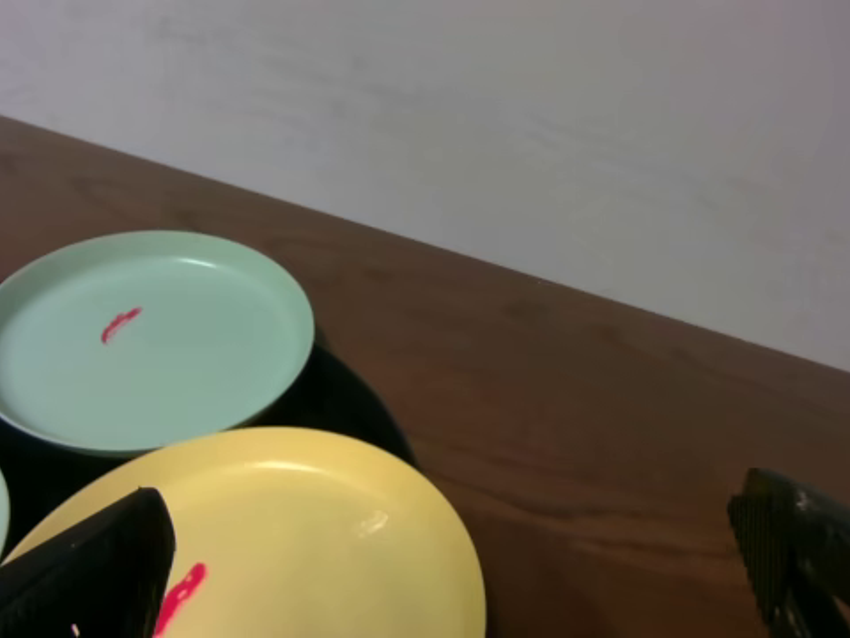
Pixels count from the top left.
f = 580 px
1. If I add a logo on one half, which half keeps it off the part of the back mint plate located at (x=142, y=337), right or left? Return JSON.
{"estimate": "right"}
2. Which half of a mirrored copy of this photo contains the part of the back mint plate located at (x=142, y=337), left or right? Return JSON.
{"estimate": "right"}
